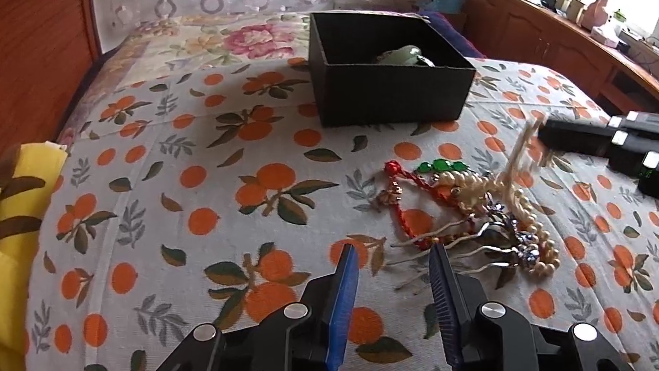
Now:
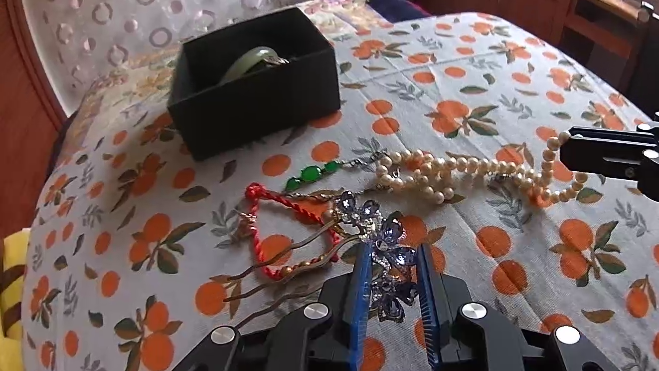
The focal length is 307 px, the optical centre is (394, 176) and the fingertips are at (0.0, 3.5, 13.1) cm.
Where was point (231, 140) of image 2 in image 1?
[362, 117]
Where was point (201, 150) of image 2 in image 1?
[334, 117]
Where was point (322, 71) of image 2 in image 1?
[462, 84]
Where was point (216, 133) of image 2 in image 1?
[354, 106]
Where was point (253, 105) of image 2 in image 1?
[400, 93]
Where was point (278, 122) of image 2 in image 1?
[409, 114]
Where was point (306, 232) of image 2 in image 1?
[444, 213]
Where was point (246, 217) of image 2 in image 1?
[392, 188]
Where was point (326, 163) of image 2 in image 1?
[453, 161]
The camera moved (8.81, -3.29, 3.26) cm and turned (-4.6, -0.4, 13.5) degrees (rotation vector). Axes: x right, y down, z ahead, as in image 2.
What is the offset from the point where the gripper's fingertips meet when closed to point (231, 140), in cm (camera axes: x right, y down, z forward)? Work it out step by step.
Match in image 1: (362, 117)
Lens distortion: too large to triangulate
Depth by eye: about 20.8 cm
Right of the camera: about -12.3 cm
Down from the camera: about -2.7 cm
Offset = (right, down, depth) - fingertips = (-12.3, -2.7, 20.8) - (0.0, 3.5, 13.1) = (-12.3, -6.2, 7.7) cm
Would closing now pinch that exact spot? no
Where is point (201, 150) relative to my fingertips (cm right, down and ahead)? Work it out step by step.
Match in image 1: (334, 117)
Lens distortion: too large to triangulate
Depth by eye: about 19.9 cm
Right of the camera: about -14.6 cm
Down from the camera: about -1.9 cm
Offset = (right, down, depth) - fingertips = (-14.6, -1.9, 19.9) - (0.0, 3.5, 13.1) = (-14.6, -5.4, 6.8) cm
Would closing now pinch that exact spot? no
